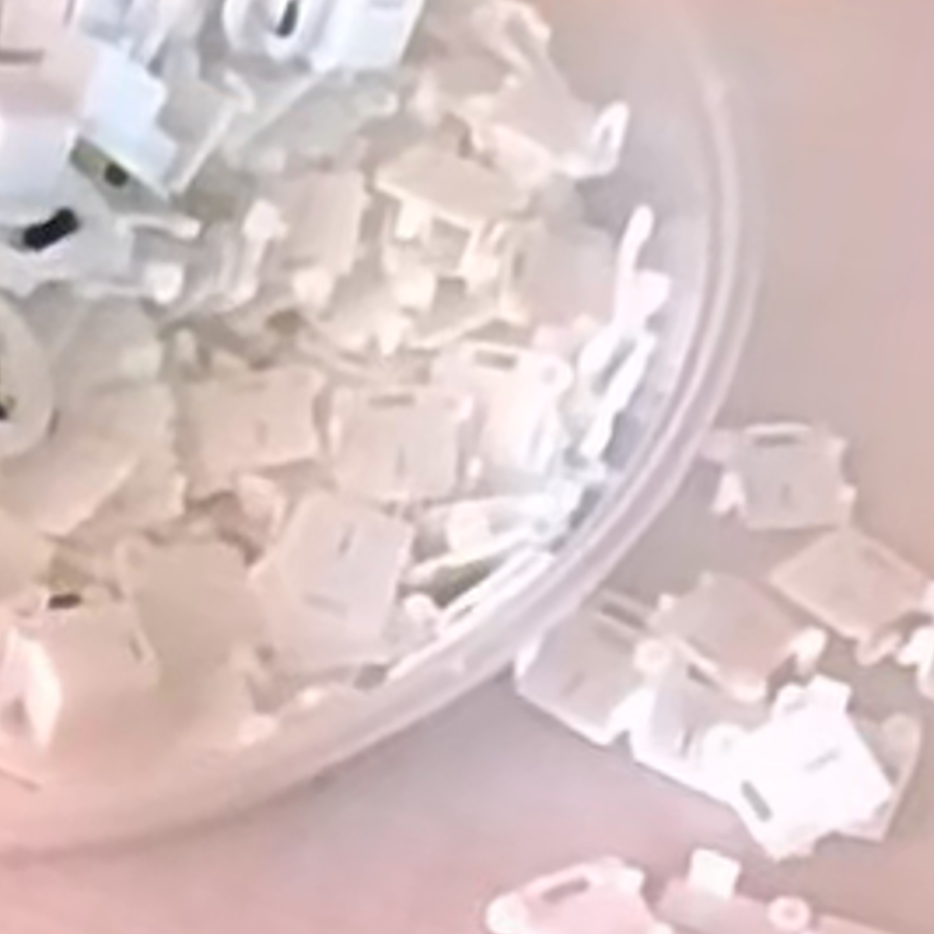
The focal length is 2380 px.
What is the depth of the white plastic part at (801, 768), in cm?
34.3
